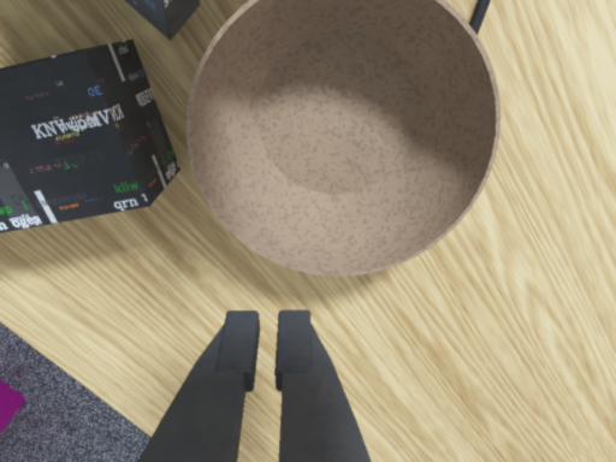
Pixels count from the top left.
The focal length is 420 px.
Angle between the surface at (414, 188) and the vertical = 34°
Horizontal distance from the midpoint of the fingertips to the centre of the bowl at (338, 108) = 1.6 in
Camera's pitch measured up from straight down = 29°
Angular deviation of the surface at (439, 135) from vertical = 35°
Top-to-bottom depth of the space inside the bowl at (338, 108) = 1.5 in
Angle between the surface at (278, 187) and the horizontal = 50°
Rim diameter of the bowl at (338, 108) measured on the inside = 3.9 in
